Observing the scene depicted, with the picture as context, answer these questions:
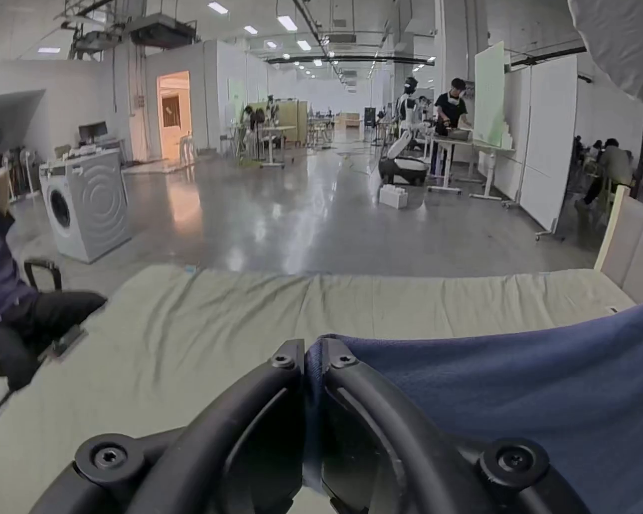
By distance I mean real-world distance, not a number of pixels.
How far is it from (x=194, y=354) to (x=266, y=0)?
763.2 centimetres

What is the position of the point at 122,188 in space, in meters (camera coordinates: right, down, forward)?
(-1.763, -0.561, 2.061)

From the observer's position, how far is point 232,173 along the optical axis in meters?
4.774

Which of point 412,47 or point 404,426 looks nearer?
point 404,426

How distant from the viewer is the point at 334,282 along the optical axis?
101.5cm

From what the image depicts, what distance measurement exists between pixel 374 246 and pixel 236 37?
7043 millimetres

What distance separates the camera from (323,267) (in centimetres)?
203.2

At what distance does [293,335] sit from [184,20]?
753.6cm

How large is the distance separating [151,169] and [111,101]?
2.442m

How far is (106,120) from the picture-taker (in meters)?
5.213

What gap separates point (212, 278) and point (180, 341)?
0.338 m

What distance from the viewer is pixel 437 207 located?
3106mm

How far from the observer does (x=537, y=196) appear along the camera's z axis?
2434 mm

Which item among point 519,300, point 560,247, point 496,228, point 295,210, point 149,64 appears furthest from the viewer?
point 149,64

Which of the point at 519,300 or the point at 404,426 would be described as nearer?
the point at 404,426

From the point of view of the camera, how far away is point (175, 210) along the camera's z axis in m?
3.106

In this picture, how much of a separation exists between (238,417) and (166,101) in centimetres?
798.4

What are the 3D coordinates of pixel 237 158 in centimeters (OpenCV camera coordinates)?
(-190.7, -219.8, 592.0)

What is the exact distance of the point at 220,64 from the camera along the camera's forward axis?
208.33 inches

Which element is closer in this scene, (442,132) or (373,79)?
(442,132)

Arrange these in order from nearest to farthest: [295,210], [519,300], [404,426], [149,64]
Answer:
[404,426], [519,300], [295,210], [149,64]

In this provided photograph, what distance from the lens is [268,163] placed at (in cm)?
511.0

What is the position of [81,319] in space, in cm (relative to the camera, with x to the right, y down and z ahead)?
(-82.3, 25.0, 74.4)
